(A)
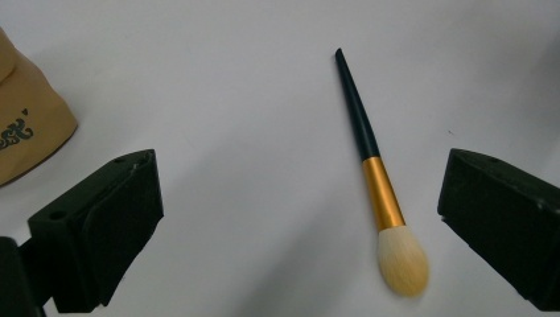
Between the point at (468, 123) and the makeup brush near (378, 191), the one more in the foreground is the makeup brush near (378, 191).
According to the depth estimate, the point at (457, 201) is 3 in from the camera.
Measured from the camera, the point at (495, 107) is 9 in away.
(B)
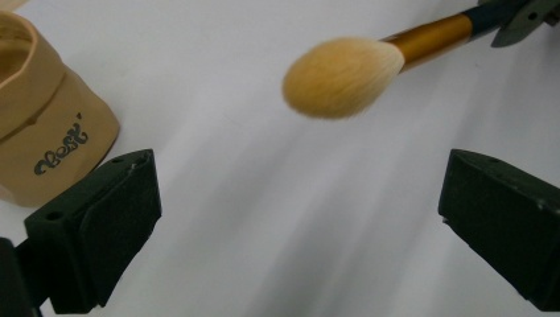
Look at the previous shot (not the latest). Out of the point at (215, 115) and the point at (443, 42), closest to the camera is the point at (215, 115).
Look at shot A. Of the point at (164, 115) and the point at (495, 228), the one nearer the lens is the point at (495, 228).
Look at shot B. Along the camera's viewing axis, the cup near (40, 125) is 6 in out.
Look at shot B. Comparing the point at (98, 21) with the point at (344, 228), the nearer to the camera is the point at (344, 228).
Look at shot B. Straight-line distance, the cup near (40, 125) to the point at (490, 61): 12 in.
